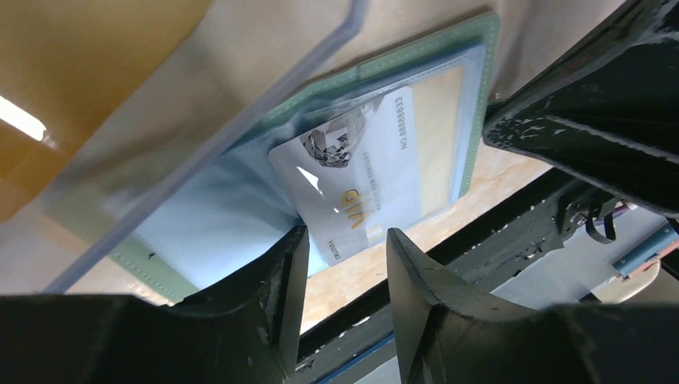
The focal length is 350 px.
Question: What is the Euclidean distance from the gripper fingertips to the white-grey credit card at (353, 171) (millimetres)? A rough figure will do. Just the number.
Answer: 29

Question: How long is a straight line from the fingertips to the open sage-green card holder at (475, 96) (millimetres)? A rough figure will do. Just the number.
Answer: 81

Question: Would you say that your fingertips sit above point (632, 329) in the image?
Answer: yes

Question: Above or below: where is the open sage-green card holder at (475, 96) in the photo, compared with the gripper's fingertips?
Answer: above

